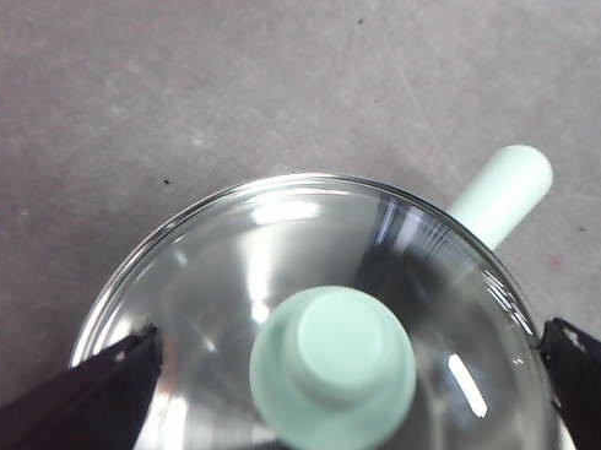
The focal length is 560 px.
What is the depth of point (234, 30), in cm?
46.0
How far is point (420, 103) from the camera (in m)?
0.448
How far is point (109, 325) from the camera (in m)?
0.179
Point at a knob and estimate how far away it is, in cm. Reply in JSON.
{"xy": [334, 368], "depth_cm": 14.7}
